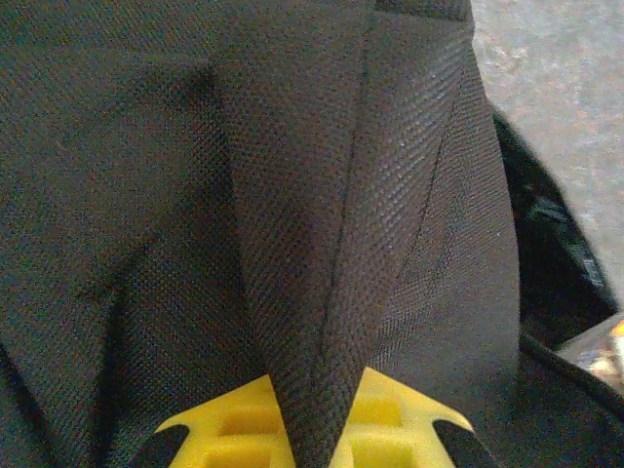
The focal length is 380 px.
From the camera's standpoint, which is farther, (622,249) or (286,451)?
(622,249)

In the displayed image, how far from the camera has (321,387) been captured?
0.061 metres

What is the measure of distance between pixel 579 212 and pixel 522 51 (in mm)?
229

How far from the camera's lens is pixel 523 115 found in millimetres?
441

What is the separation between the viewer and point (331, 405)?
61mm

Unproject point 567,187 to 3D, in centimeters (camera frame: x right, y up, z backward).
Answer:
(33.8, 6.1, -49.3)

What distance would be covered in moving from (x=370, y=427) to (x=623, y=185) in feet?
2.245

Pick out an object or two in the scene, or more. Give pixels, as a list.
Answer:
- black fabric (326,244)

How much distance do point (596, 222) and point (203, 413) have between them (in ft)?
2.064

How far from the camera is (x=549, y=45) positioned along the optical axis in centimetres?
45.8

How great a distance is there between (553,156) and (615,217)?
0.182m

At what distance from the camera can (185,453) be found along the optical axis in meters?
0.056

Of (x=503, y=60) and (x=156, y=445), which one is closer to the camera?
(x=156, y=445)

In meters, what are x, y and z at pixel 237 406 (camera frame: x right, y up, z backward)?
(-0.013, -0.031, -0.070)

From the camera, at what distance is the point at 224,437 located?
0.061 m

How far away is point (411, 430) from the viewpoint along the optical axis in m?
0.060

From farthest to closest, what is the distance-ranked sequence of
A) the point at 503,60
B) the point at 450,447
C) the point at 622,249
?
the point at 622,249, the point at 503,60, the point at 450,447

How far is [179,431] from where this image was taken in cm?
6.2
